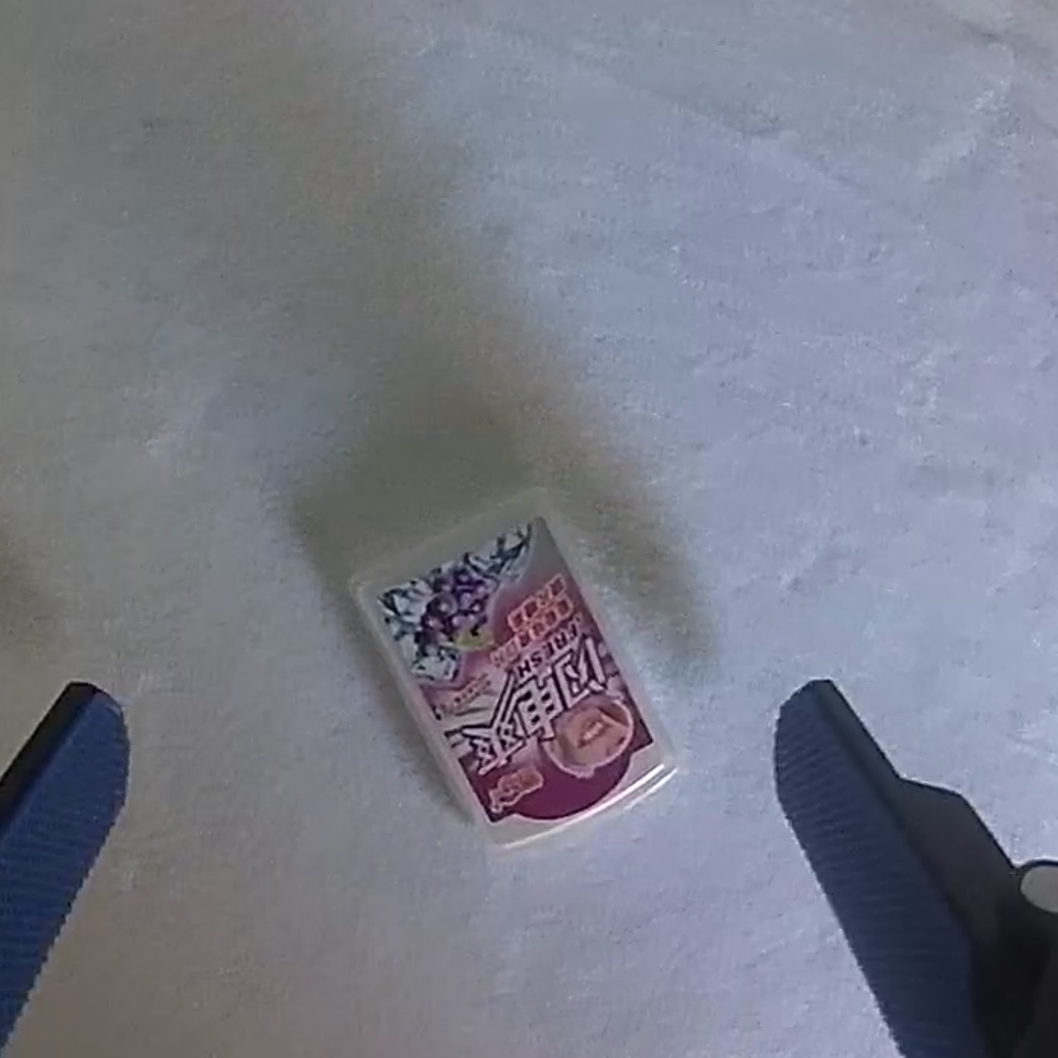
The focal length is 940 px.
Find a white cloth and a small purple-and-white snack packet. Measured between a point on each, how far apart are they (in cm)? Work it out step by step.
White cloth: pixel (297, 122), depth ≈ 13.0 cm
Small purple-and-white snack packet: pixel (520, 686), depth ≈ 11.9 cm
Gap in the image plane ≈ 8.5 cm
Depth gap = 13.0 - 11.9 = 1.1 cm
Total distance = √(gap in the image plane² + depth gap²) = √(8.5² + 1.1²) = 8.6 cm
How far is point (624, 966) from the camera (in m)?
0.12
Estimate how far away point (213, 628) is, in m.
0.12
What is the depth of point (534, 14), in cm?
13.1
